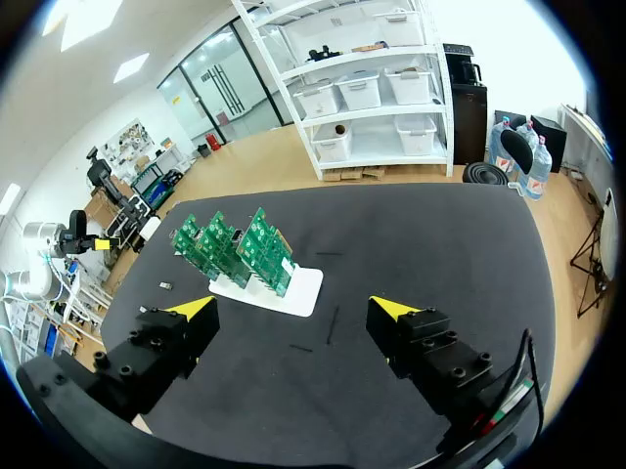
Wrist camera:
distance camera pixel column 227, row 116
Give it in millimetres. That's 3466 millimetres.
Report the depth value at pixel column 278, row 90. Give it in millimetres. Looks like 2853 millimetres.
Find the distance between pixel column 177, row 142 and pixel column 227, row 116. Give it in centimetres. Roughly 131.1 centimetres.
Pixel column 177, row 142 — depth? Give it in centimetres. It's 367.6 centimetres away.
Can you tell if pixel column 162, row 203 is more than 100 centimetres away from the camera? yes
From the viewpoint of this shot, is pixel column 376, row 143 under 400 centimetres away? yes
